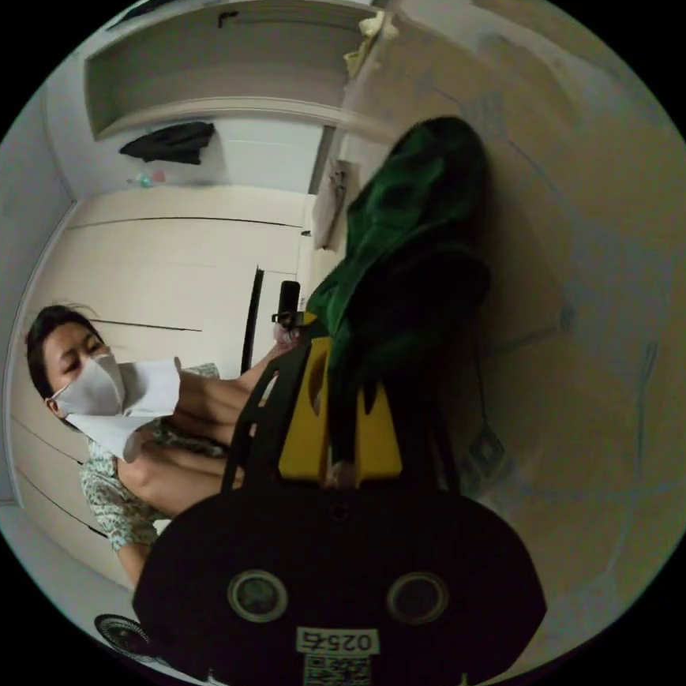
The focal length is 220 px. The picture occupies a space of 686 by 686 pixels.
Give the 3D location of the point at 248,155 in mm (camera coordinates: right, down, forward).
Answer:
(-830, -1620, 1426)

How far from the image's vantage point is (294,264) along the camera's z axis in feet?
5.10

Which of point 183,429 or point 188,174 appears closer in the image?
point 183,429

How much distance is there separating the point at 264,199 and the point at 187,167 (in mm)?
871

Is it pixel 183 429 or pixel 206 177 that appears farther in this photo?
pixel 206 177

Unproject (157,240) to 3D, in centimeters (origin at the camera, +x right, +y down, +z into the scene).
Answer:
(-148.2, -81.1, 129.5)

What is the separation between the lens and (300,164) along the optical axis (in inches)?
62.22

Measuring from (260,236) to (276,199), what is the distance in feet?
1.68

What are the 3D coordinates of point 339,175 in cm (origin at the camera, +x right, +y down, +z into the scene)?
(-1.6, -62.9, 70.1)

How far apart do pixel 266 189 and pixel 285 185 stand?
18.5cm

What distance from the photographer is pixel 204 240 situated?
141.5cm

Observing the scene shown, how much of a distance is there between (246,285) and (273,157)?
4.002ft

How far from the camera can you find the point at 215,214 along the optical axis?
1.51 m

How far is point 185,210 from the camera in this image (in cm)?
143.6

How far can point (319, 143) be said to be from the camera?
55.16 inches

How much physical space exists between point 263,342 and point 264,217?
1.10 metres

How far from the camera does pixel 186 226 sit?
140.0cm

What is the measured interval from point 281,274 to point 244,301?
327mm

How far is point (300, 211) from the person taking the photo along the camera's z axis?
5.761ft

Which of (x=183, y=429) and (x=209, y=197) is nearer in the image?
(x=183, y=429)

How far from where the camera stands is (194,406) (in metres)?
0.39
